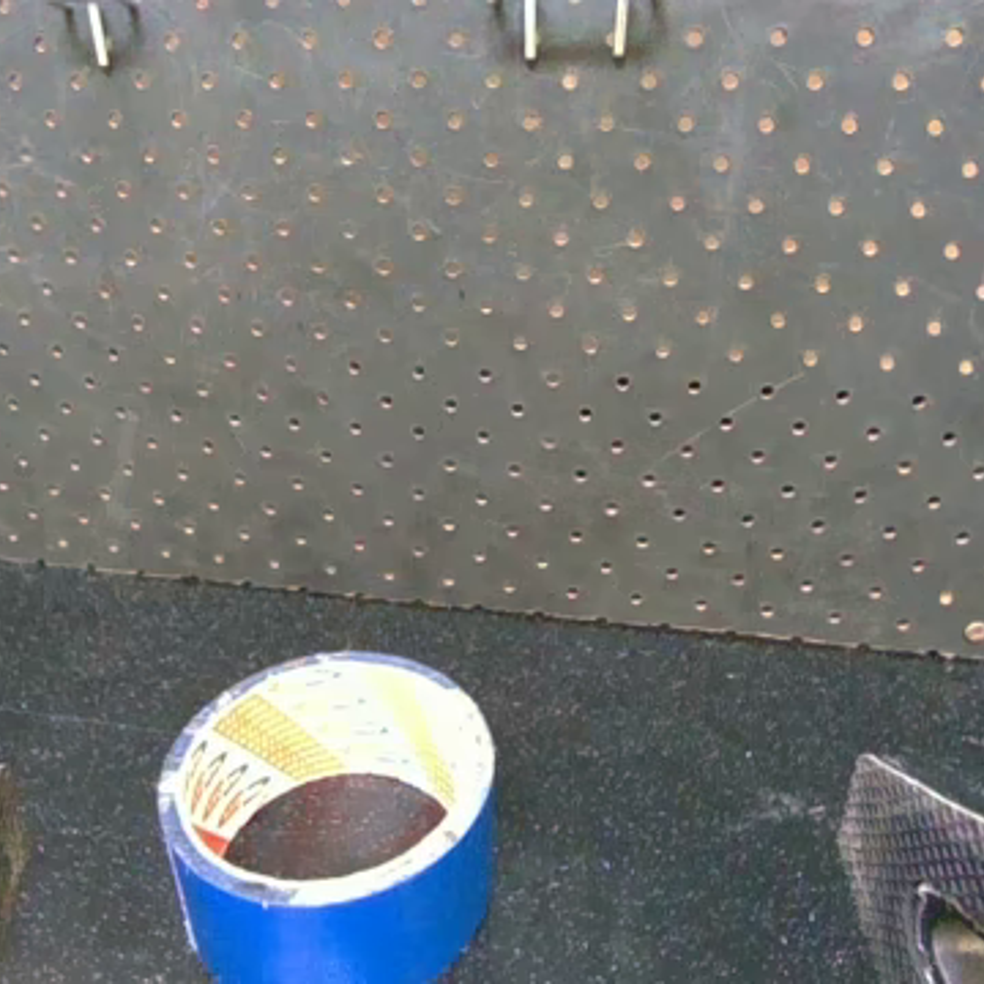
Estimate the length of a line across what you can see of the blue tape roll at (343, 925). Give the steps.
True span ≈ 8.5 cm
Edges: (159, 817), (493, 817)
Apparent span = 493 − 159 = 334 px
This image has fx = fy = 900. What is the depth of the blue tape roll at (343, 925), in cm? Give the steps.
Distance from the camera = focal length × true span / apparent span = 900 × 8.5 / 334 = 22.9 cm
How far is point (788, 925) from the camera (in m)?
0.249
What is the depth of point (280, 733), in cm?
27.5
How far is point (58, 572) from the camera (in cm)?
42.2
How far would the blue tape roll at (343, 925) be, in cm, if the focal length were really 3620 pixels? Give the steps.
Distance from the camera = focal length × true span / apparent span = 3620 × 8.5 / 334 = 92.1 cm
